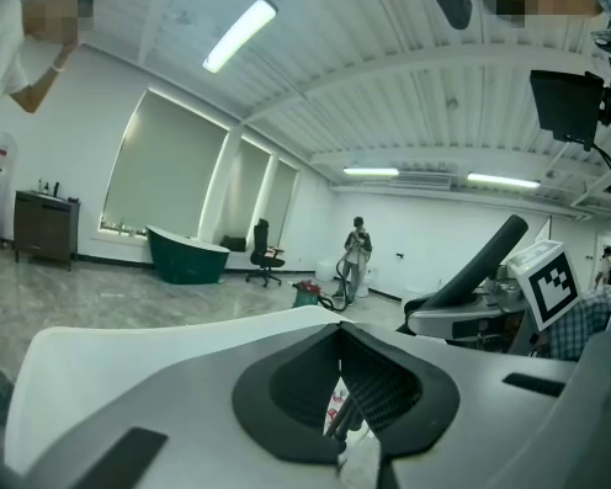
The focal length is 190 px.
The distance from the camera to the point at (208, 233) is 3.8 m.
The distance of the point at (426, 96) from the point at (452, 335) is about 3.0 m.
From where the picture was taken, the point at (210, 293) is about 2.8 m away.
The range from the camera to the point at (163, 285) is 2.6 m.
